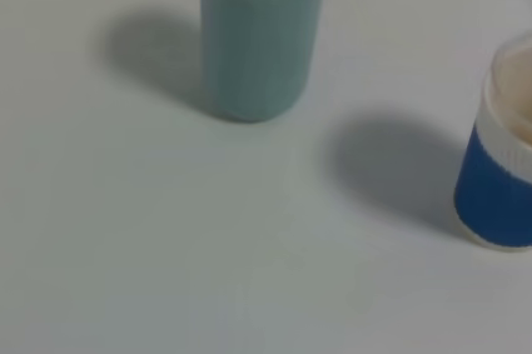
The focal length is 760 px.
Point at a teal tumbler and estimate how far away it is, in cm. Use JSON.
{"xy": [260, 36], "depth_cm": 38.4}
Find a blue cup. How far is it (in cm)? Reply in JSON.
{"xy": [522, 159], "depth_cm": 33.2}
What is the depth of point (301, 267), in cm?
39.1
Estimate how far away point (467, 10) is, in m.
0.484
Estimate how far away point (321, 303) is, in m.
0.379
